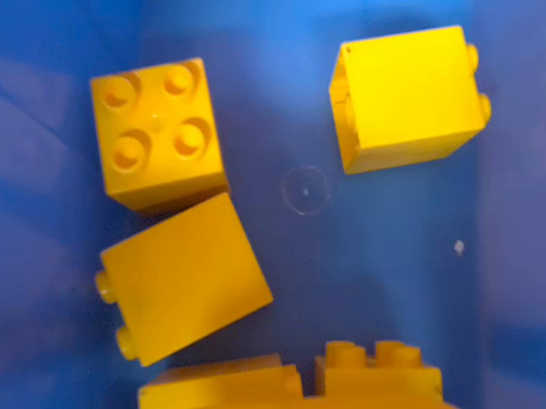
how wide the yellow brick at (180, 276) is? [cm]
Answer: 3.8 centimetres.
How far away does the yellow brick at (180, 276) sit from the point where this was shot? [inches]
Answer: 5.0 inches.
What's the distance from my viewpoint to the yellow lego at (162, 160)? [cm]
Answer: 12.7 centimetres.
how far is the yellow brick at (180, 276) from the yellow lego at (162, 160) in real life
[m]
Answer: 0.030 metres.
